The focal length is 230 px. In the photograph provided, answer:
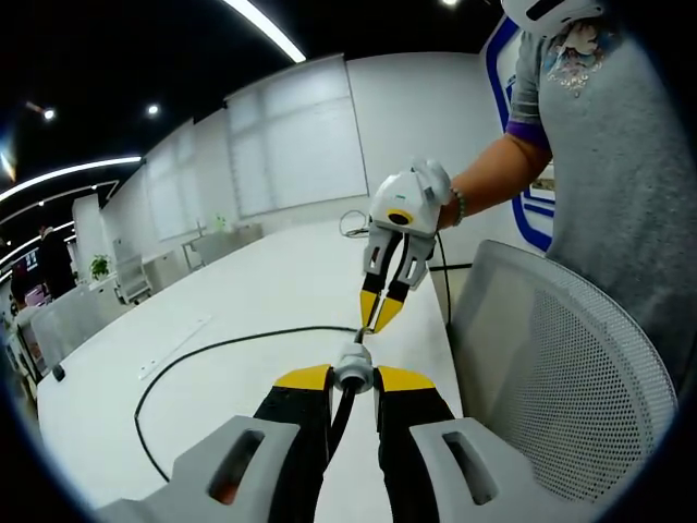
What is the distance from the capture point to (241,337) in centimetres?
44.9

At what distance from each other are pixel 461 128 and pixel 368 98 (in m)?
0.968

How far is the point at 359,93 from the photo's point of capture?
188.0 centimetres

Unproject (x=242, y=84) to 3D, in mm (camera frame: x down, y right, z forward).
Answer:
(-2311, -1409, 2025)

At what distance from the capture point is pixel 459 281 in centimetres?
202.3

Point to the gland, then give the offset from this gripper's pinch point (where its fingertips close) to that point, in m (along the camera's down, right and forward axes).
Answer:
[351, 369], offset (-0.002, -0.004, -0.001)

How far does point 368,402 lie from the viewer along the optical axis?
26.2 centimetres

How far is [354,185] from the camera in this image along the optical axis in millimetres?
2241

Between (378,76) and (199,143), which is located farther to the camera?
(199,143)

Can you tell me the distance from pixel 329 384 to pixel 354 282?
55.2 cm

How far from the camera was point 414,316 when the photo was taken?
43.8 cm

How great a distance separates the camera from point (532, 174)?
0.296 metres

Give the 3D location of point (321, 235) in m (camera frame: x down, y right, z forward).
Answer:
(-0.180, -0.190, 1.433)

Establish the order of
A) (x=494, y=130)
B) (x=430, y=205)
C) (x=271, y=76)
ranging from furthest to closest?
(x=271, y=76), (x=494, y=130), (x=430, y=205)

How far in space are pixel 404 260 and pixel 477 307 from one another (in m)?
0.149

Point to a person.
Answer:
[610, 163]

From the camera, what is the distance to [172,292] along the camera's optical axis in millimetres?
816

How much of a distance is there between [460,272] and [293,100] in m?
2.602

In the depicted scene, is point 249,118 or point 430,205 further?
point 249,118
